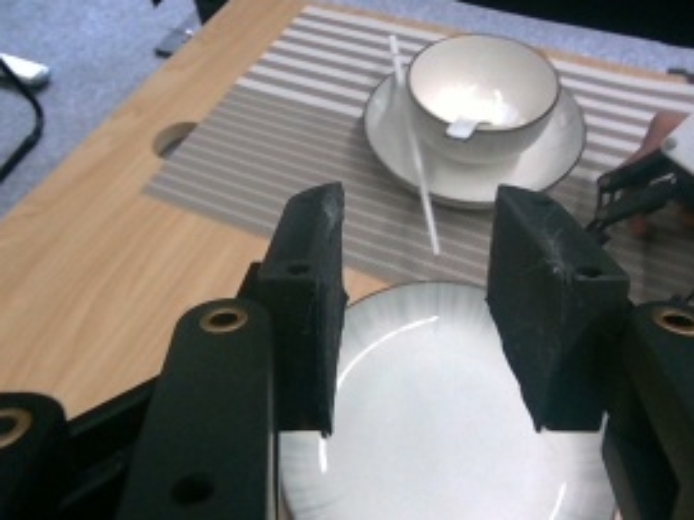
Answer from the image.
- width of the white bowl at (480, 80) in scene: 10.8 cm.
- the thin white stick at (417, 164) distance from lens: 41.3 cm.
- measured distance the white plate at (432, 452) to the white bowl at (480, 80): 29.1 cm.
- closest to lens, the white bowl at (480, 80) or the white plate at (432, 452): The white plate.
